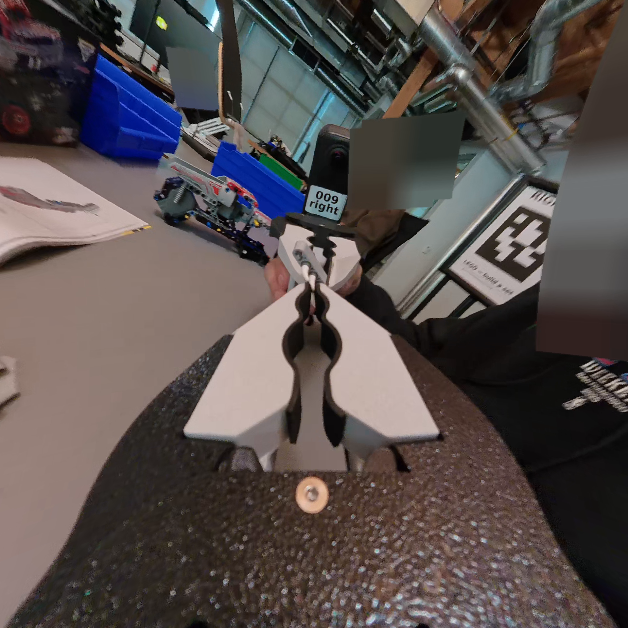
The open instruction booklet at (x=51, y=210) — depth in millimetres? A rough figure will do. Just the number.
250
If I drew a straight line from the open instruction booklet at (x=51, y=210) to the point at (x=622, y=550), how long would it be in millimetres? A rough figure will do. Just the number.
507
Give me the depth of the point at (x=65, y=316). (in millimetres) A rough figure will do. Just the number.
180
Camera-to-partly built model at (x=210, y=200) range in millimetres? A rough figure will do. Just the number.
370
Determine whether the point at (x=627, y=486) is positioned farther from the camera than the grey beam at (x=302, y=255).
yes
